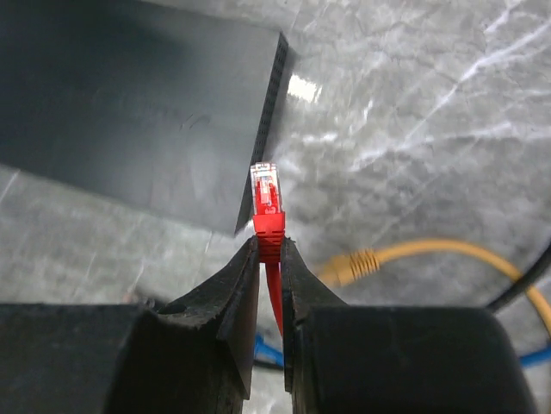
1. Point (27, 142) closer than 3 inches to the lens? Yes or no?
no
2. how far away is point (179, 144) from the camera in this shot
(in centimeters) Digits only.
16.6
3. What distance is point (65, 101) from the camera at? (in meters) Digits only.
0.172
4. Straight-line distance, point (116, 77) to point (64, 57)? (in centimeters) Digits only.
3.0
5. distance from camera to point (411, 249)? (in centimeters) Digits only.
17.9
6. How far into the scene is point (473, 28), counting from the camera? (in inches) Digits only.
6.2
